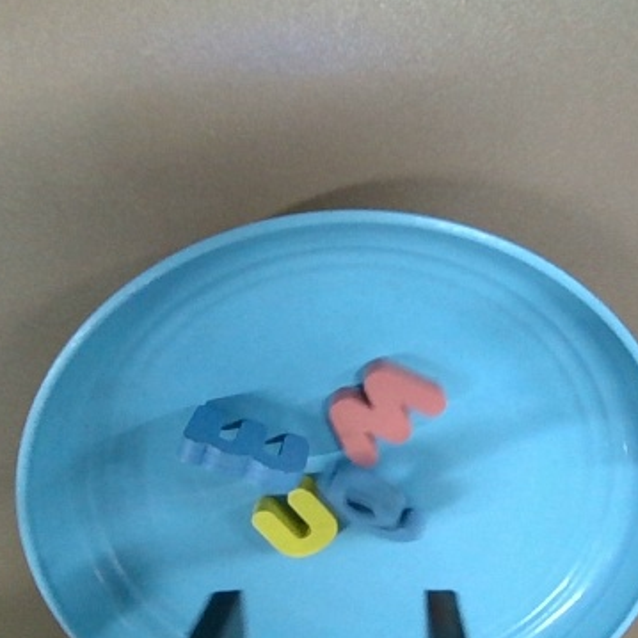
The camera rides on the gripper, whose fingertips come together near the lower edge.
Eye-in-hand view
Query: So if I just push forward from here, do I pass within 3.9 centimeters of the smaller grey-blue letter @ 384,509?
Options: Yes | No
Result: Yes
Query: Along the approach vector, what's the offset from the TCP to the smaller grey-blue letter @ 384,509?
Options: 1.3 centimeters | 0.6 centimeters | 5.8 centimeters | 2.8 centimeters
Result: 5.8 centimeters
